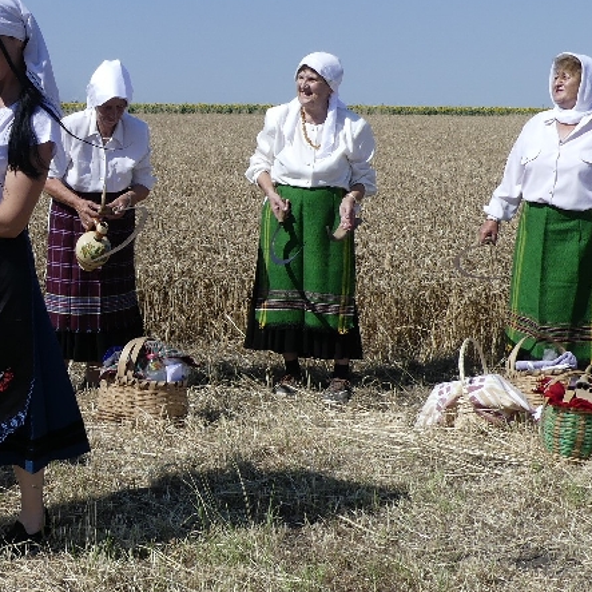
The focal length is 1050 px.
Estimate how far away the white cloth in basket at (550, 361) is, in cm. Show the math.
Edge pixels: (514, 364), (576, 358)
Real size ≈ 35.6 cm
Apparent size = √((576 - 514)² + (364 - 358)²) = 62 px
Depth = focal length × real size / apparent size = 1050 × 35.6 / 62 = 602.9 cm
